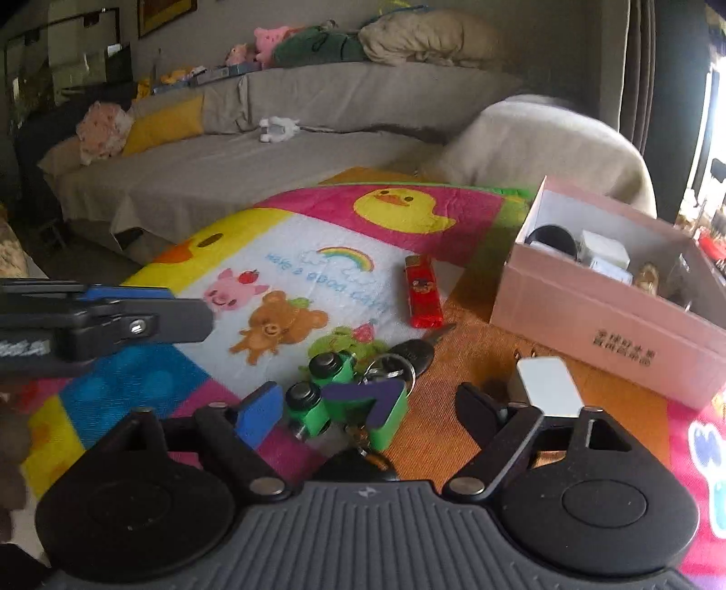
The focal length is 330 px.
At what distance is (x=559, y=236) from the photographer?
9.56 inches

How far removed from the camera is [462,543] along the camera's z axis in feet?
0.14

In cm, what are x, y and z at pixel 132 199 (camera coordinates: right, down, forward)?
(-78.3, -35.2, 89.3)

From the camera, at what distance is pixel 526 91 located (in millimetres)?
777

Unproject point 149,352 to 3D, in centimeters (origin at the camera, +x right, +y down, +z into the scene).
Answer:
(-15.5, 3.4, 20.5)

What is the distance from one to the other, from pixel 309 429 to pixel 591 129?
49.8cm

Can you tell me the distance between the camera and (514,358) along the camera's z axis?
0.681ft

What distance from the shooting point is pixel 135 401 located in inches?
6.78

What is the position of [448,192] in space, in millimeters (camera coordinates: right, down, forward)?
(110, -151, 428)

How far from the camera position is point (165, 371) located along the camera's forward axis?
0.19m

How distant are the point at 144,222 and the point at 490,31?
1.25 m

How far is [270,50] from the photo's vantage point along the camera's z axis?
111.3cm

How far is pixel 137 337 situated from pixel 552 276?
21.7cm

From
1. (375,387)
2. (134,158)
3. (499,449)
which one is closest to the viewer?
(499,449)

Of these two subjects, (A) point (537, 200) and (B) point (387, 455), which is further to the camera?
(A) point (537, 200)

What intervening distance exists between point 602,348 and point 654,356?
0.133ft

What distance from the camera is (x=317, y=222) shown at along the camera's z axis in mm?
344

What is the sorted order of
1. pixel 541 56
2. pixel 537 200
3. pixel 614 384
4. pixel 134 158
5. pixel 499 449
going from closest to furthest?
pixel 499 449 → pixel 614 384 → pixel 537 200 → pixel 541 56 → pixel 134 158

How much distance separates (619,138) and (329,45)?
0.99 m

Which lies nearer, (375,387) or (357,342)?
(375,387)

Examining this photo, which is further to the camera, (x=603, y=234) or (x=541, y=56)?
(x=541, y=56)

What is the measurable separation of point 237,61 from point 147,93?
99.2cm

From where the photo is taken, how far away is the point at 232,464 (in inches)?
2.38
